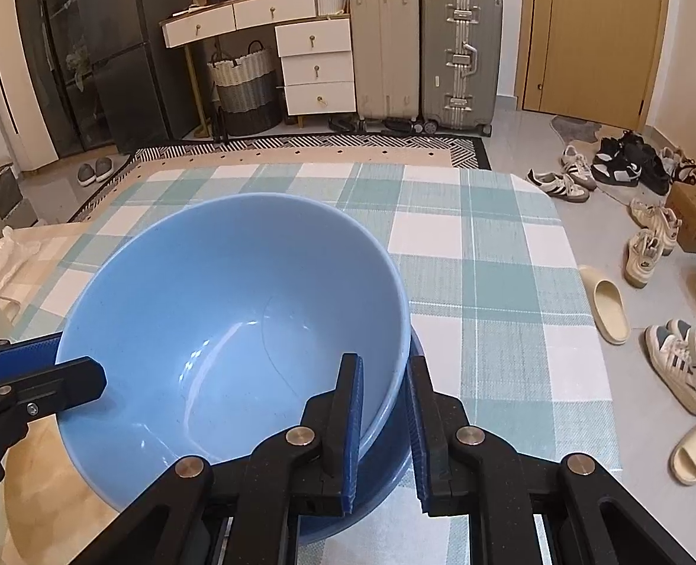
For the checked-cloth table at (482,247) and the fridge at (121,34), which is farther from the camera? Answer: fridge
Could you estimate how far the spot at (646,289) is from the camera? Answer in m. Digits only. Answer: 0.93
Would you say the spot at (665,176) lies more than 0.7 m from where the camera is? Answer: Yep
Any idea how far the spot at (669,160) is from the checked-cloth table at (482,247)? Answer in m. Digits only. Answer: 1.98
Which would the camera see as farther away: the spot at (669,160) or the spot at (522,13)? Answer: spot at (522,13)
nearer the camera? the spot at (140,350) or the spot at (246,120) Answer: spot at (140,350)
Along the viewing direction, how far away is the spot at (576,217)? Answer in m. Digits only. Answer: 1.22
